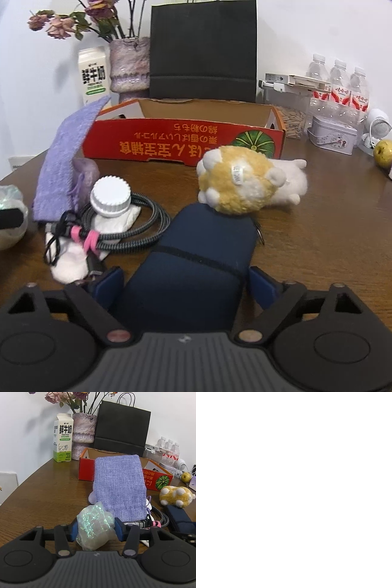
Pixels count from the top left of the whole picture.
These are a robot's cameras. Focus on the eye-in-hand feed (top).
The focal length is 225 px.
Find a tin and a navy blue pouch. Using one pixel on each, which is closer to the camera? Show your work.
Tin: at (332, 139), depth ~ 39.3 cm
Navy blue pouch: at (194, 262), depth ~ 14.4 cm
Compare the depths: 14.4 < 39.3
Answer: navy blue pouch
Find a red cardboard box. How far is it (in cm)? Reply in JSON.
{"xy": [185, 142], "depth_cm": 29.4}
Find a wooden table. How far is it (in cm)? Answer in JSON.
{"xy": [336, 241], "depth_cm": 19.0}
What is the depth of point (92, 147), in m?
0.342
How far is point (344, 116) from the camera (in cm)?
42.1
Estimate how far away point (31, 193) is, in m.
0.280
